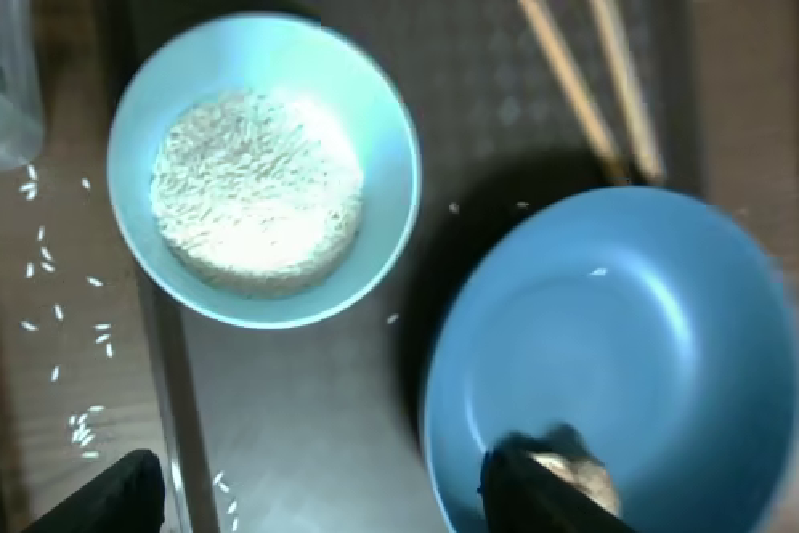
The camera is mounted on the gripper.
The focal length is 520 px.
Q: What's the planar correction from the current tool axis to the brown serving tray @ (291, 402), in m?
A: left 0.016 meters and down 0.089 meters
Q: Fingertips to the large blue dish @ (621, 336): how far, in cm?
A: about 25.3 centimeters
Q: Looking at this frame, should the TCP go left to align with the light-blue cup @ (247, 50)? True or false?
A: true
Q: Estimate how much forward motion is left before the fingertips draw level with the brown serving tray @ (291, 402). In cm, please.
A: about 13.4 centimeters
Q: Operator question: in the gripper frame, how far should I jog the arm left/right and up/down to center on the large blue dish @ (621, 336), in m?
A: right 0.164 meters and down 0.077 meters
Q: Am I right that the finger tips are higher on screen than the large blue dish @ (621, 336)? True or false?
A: false
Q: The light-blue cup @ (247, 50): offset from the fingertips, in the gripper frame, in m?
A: left 0.032 meters, up 0.066 meters and forward 0.166 meters
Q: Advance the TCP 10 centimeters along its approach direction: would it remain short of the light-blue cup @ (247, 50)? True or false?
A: true
